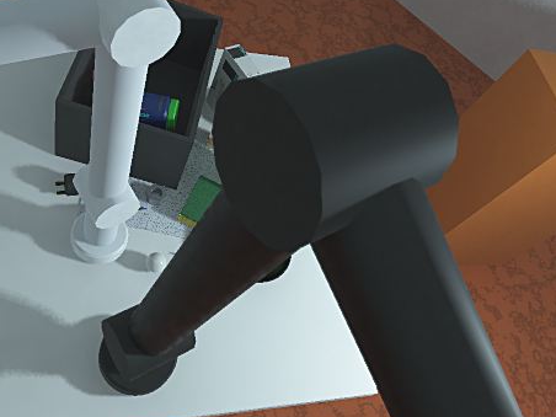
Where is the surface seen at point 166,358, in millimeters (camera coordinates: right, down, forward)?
(-171, 230, 784)

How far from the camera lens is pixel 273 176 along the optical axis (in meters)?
0.289

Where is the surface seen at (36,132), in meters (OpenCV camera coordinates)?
(-0.509, -0.161, 1.063)

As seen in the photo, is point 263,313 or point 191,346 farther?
point 263,313

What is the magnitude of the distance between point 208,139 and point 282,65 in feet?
1.283

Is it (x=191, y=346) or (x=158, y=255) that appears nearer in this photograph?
(x=191, y=346)

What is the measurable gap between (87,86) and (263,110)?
994 mm

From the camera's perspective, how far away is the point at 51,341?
87.3 cm

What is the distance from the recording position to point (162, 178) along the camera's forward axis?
3.557ft

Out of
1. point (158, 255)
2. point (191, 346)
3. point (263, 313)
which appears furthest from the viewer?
point (263, 313)

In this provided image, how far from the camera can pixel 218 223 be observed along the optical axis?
0.399m

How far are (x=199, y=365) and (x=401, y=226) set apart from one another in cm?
73.9

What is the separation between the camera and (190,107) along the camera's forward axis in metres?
1.240

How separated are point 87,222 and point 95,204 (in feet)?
0.317

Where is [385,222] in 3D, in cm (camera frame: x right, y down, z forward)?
(6.0, 0.8, 29.5)

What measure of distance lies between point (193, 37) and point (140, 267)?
575mm

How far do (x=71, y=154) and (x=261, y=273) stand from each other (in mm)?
750

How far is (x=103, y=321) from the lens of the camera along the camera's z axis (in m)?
0.776

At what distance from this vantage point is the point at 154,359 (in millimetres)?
765

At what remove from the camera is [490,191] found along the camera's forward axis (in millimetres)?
1953

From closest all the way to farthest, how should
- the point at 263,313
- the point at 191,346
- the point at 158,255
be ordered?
the point at 191,346 < the point at 158,255 < the point at 263,313

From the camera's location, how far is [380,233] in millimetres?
295
